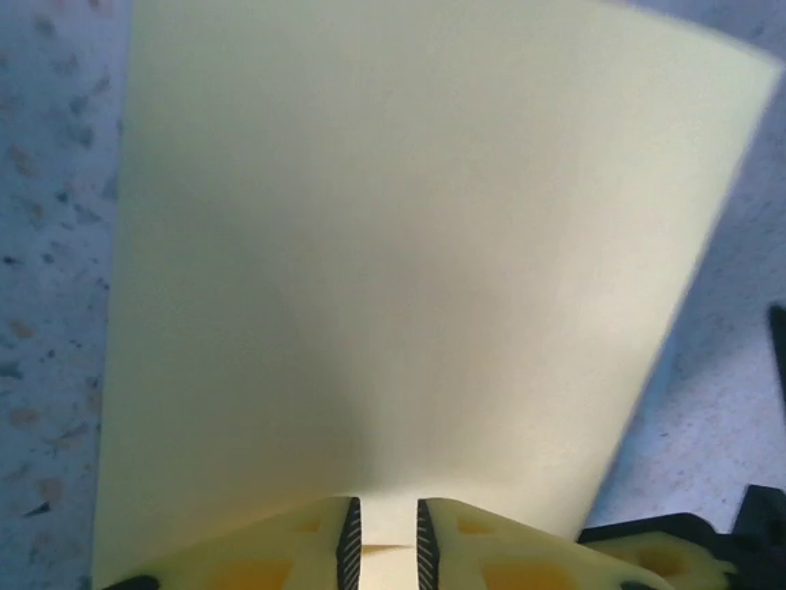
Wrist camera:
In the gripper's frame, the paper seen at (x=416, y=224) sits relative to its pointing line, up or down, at 0.05 m up.
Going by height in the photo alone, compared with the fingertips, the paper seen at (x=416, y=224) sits higher.
